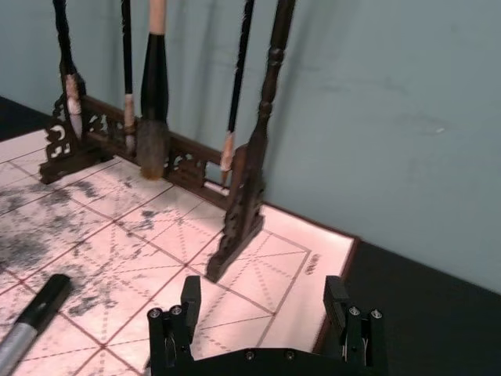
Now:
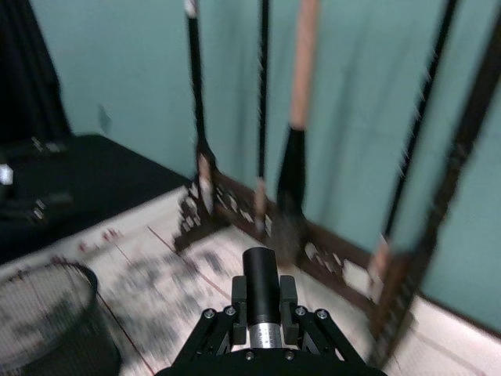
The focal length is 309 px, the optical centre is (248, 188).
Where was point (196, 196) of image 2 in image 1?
[64, 120]
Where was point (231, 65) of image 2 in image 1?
out of view
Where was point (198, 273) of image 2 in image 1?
[70, 199]
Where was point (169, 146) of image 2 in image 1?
[33, 85]
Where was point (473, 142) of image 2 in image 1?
[282, 43]
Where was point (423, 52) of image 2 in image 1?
out of view
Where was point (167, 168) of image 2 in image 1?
[32, 110]
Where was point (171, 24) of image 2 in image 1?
out of view
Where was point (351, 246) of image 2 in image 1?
[208, 148]
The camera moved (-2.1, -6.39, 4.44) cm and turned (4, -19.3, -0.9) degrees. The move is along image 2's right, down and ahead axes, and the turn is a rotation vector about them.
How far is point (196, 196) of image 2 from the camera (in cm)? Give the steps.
Match in image 1: (64, 120)
Lens distortion: small
With the camera's turn undone = (64, 120) rotated by (-4, 19.3, 0.9) degrees = (187, 148)
Parallax in y = 148 - 196 = -48 px
Pixels from centre = 148 - 188 = -40 px
Depth = (focal length × move down - pixels from centre × move ahead) / parallax = (309 × (-6.39) - (-40) × 4.44) / (-48) = (-1974.51 - (-177.6)) / (-48) = -1796.91 / (-48) = 37.4 cm
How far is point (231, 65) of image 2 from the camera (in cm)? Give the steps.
Match in image 1: out of view, so can't triangulate
Depth by eye ≈ 41.6 cm
